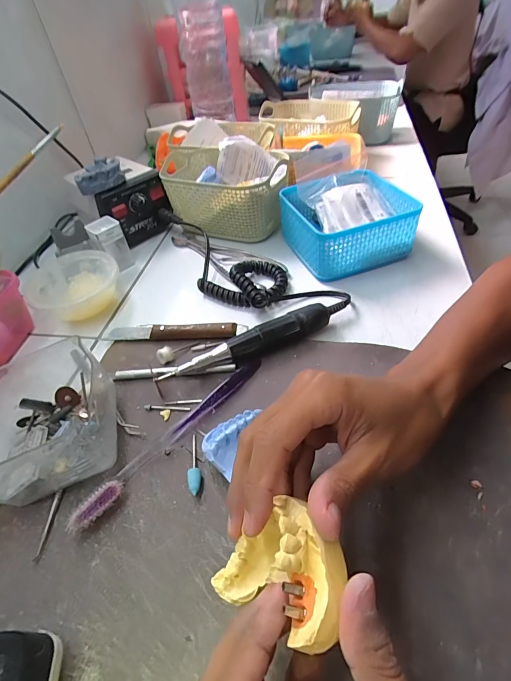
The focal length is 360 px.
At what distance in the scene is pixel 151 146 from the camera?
0.770 m

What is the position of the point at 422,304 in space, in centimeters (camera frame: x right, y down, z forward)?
(17.7, -3.8, 37.7)

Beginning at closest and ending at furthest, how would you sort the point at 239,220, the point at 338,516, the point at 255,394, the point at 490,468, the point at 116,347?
the point at 338,516 < the point at 490,468 < the point at 255,394 < the point at 116,347 < the point at 239,220

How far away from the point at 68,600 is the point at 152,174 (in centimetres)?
46.7

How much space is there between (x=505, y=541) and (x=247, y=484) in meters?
0.172

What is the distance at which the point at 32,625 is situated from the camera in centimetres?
21.4

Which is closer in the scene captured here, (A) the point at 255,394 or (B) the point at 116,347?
(A) the point at 255,394

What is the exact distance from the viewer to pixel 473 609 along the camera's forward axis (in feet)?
0.652

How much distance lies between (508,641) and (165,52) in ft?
3.246

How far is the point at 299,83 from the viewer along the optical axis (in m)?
1.006

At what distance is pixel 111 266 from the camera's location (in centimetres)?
41.2

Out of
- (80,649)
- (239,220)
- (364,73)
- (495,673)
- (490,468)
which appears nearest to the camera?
(495,673)

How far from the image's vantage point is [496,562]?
0.697 ft

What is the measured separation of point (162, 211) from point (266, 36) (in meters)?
0.566

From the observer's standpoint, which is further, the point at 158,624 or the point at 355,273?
the point at 355,273

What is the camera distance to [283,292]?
0.408 meters

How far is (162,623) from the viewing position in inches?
8.26

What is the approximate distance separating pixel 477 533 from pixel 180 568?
0.189m

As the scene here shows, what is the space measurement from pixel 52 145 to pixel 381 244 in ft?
1.678

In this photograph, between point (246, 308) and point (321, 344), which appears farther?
point (246, 308)

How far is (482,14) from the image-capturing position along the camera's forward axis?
1338 mm

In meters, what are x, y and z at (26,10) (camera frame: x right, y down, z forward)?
(-0.311, -0.449, 0.484)

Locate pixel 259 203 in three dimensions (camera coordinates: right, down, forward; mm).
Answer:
(5, -171, 444)
